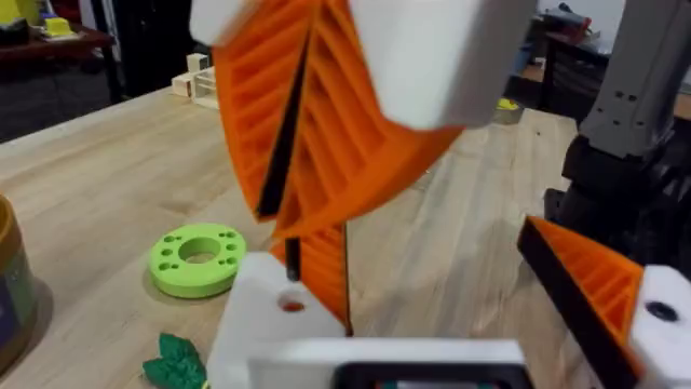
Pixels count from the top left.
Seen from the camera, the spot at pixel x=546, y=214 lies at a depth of 518 millimeters.
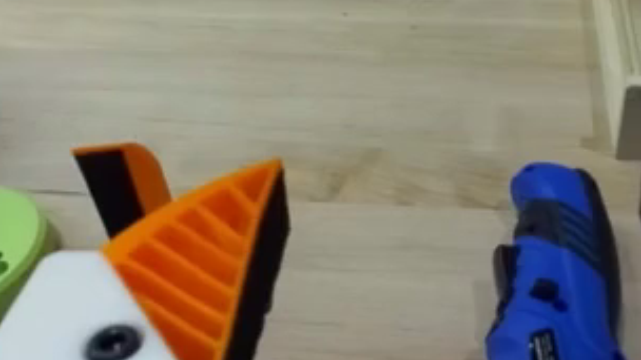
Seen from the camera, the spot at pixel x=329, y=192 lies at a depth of 418 millimeters.
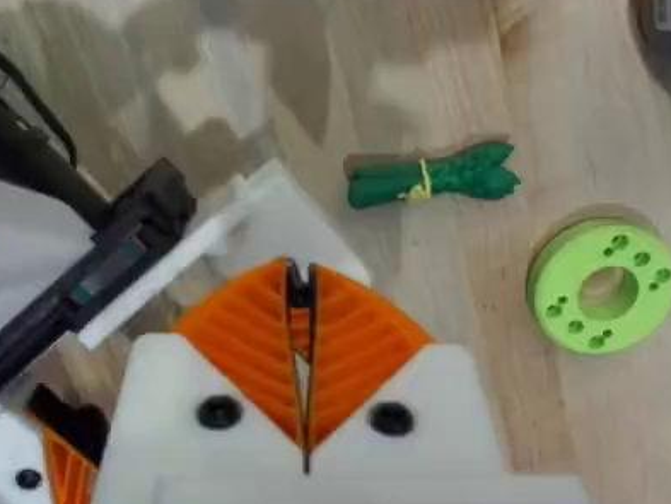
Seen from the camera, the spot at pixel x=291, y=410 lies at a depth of 120 millimeters.
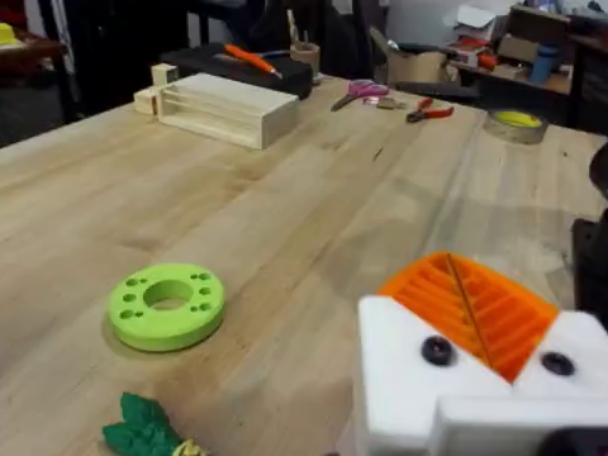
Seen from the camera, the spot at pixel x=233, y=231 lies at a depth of 496 millimeters.
